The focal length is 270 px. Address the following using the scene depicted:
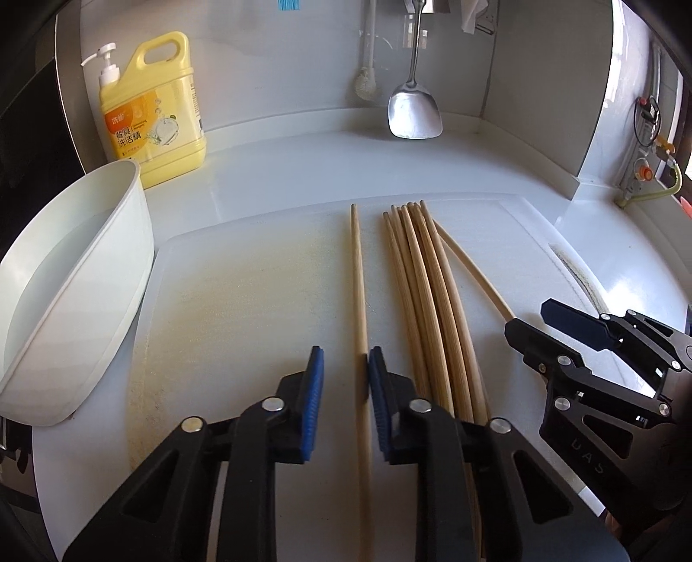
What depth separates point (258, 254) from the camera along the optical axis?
18.0 cm

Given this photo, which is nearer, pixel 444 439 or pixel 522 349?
pixel 444 439

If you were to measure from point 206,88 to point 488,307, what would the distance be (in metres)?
0.455

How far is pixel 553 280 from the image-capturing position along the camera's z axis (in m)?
0.171

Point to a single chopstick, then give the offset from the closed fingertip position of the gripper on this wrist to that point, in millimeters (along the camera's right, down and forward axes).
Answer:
(359, 281), offset (8, -39, 31)

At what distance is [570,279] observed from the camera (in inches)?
6.85

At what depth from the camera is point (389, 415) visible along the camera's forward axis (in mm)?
75

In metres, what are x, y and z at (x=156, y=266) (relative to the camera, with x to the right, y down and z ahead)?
(-0.153, -0.019, 0.174)

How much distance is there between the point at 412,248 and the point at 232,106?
37.2cm

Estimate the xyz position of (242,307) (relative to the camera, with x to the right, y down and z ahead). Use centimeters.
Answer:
(-6.2, 1.1, 15.1)

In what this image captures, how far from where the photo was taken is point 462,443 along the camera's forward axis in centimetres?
6.4

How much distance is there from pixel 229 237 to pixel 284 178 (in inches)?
4.53

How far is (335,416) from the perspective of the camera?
113 mm

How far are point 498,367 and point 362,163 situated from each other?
270 millimetres

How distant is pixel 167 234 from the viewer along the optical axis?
21.0 cm

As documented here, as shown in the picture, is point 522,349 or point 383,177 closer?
point 522,349

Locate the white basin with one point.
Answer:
[74, 268]

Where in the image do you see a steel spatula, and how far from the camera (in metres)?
(414, 110), 0.329 metres

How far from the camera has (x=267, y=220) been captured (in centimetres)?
20.6

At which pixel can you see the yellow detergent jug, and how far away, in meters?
(160, 113), 0.218 meters

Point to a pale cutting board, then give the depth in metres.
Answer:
[242,303], 0.153 metres

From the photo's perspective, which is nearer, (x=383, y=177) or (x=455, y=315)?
(x=455, y=315)
